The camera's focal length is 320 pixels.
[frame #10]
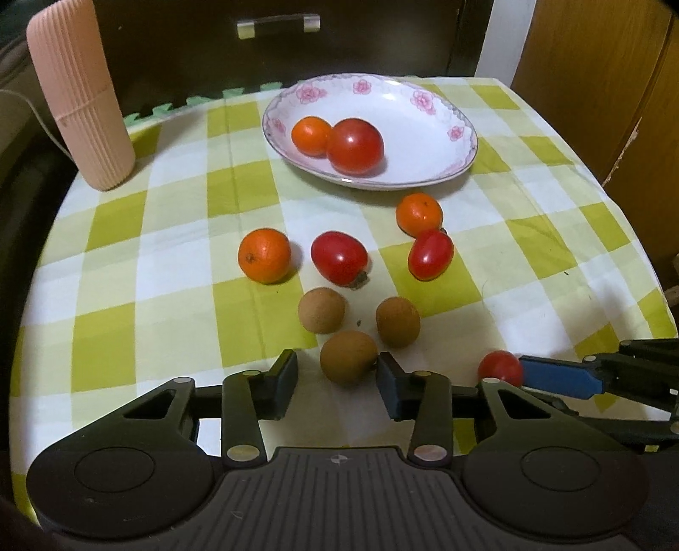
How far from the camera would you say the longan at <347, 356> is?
~15.3 centimetres
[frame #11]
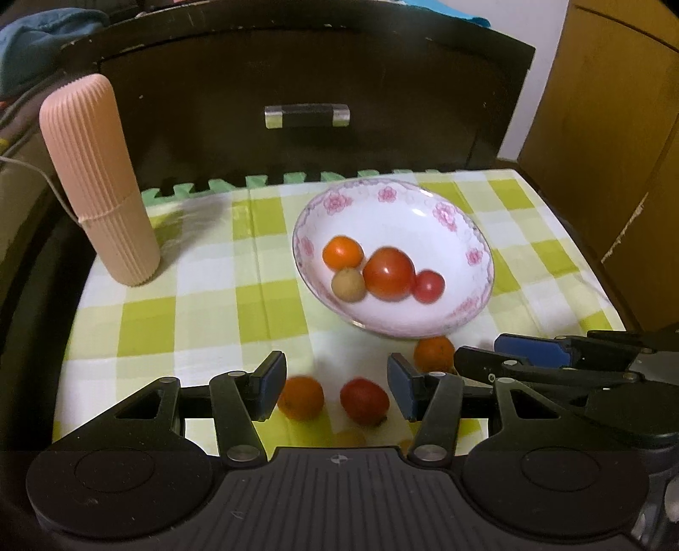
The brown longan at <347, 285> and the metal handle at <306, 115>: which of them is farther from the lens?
the metal handle
